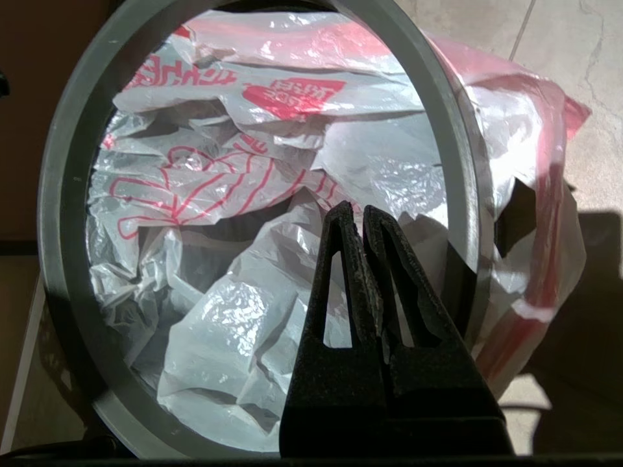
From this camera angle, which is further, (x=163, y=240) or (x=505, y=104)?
(x=163, y=240)

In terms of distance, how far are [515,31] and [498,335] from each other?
0.33m

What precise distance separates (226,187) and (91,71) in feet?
0.33

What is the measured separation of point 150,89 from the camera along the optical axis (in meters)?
0.23

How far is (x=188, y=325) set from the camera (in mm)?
227

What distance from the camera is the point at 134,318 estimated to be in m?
0.26

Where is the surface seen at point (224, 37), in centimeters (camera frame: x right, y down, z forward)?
(-4.0, -9.1, 19.6)

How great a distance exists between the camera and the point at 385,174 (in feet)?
0.54

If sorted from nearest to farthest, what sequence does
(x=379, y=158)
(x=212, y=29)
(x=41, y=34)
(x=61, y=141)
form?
(x=379, y=158), (x=212, y=29), (x=61, y=141), (x=41, y=34)

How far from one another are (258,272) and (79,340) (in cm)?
12.0

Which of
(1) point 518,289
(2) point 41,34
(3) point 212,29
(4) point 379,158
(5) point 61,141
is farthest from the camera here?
(2) point 41,34

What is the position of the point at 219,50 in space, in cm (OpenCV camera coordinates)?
(-4.3, -8.5, 19.8)

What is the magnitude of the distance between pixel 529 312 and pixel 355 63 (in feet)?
0.36

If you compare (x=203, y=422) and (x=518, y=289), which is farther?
(x=203, y=422)

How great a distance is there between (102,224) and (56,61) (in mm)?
517

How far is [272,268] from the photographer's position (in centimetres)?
22.6

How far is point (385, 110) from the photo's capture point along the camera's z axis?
15.9 centimetres

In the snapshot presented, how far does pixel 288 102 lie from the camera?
0.18 m

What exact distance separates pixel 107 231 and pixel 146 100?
0.292 ft

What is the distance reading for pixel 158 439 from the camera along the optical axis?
0.729 ft

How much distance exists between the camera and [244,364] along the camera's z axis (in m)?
0.21

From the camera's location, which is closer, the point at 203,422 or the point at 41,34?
the point at 203,422

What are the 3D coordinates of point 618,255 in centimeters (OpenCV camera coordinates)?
(24.6, 1.8, 32.5)
